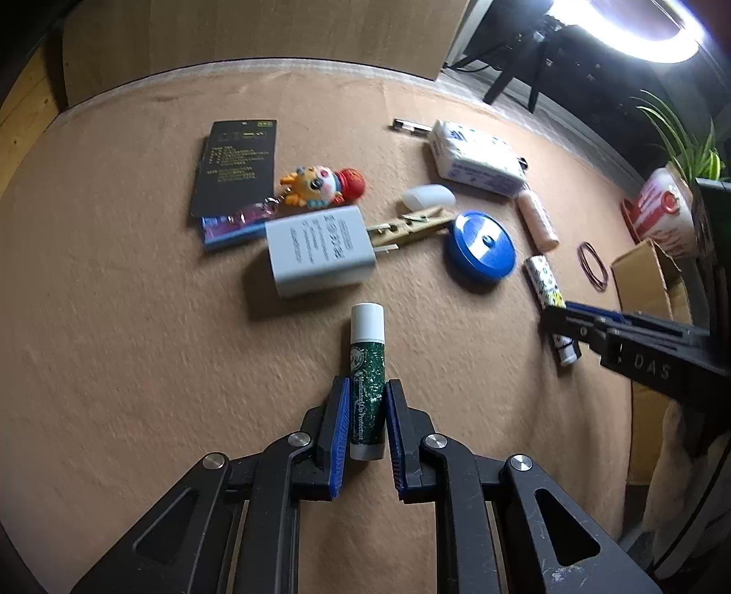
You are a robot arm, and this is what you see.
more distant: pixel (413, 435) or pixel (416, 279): Pixel (416, 279).
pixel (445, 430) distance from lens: 0.133 meters.
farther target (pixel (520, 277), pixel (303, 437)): Pixel (520, 277).
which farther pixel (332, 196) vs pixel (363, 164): Pixel (363, 164).
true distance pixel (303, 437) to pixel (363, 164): 0.174 meters.
